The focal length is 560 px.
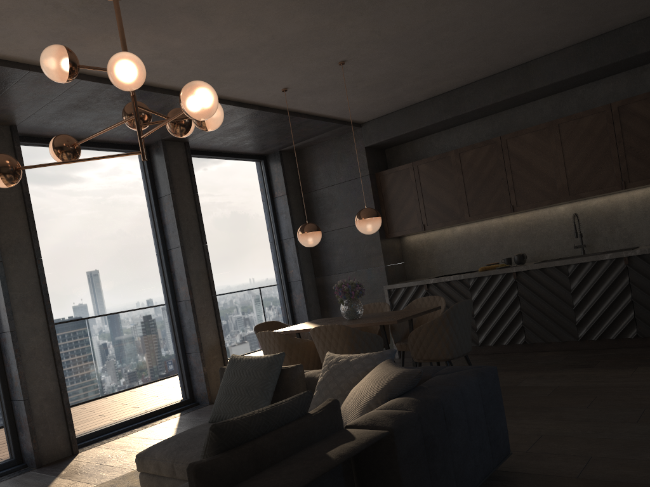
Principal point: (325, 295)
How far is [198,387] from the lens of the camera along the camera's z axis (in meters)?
6.37

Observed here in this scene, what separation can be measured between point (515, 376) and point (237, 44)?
3.70 metres

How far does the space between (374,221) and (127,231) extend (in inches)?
111

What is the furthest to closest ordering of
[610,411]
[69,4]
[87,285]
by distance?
[87,285]
[610,411]
[69,4]

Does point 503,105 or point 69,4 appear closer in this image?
point 69,4

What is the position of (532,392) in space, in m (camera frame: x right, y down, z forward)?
(1.68, 0.79, 4.55)

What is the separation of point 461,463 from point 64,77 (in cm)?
280

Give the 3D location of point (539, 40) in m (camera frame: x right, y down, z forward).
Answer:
(2.02, -2.40, 5.29)

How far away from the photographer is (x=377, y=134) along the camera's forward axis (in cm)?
707

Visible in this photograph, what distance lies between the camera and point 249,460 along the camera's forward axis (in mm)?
1945

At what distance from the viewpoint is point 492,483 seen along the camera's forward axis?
2.94 meters

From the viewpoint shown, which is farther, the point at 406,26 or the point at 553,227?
the point at 553,227

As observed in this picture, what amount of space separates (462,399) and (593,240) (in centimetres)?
424

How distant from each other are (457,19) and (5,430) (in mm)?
5177

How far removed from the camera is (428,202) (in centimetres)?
692

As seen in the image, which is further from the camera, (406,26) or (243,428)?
(406,26)

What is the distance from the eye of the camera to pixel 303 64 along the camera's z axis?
4.86 meters

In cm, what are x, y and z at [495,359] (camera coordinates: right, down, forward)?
(186, 70, 612)

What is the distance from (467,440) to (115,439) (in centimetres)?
389

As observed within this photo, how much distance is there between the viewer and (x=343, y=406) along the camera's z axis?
9.89 ft

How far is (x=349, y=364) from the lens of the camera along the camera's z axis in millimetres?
3306

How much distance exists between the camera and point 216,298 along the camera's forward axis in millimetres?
6551

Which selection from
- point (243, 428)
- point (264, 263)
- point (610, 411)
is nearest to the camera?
point (243, 428)
